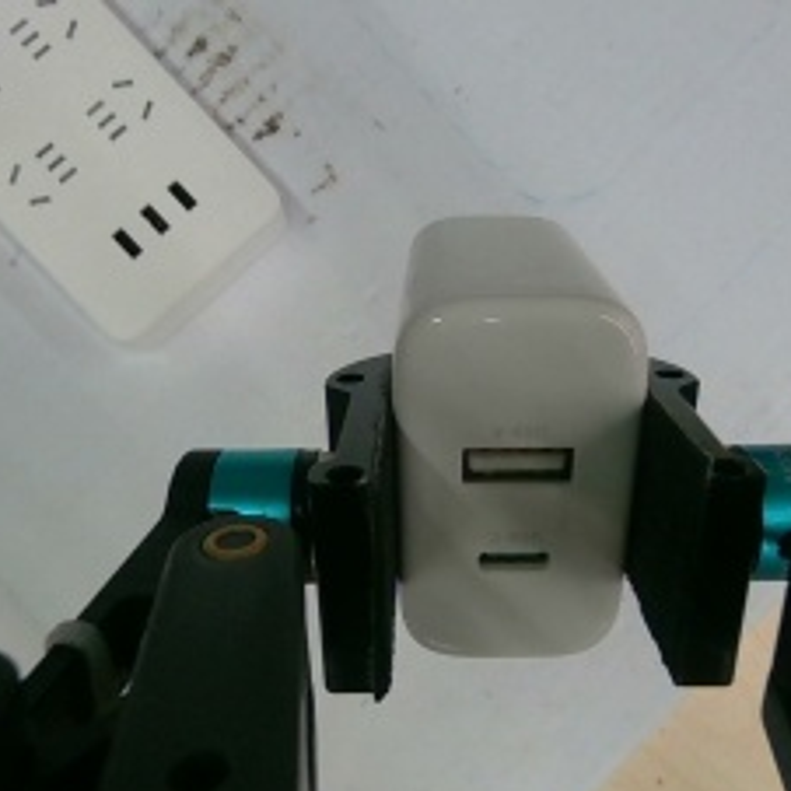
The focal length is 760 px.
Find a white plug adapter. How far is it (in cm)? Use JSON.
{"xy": [519, 348], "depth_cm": 9.4}
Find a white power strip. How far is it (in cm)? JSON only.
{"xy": [19, 82], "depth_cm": 28.9}
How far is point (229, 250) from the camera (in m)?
0.29
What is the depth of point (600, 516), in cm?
10.5
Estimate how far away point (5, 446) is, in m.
0.31
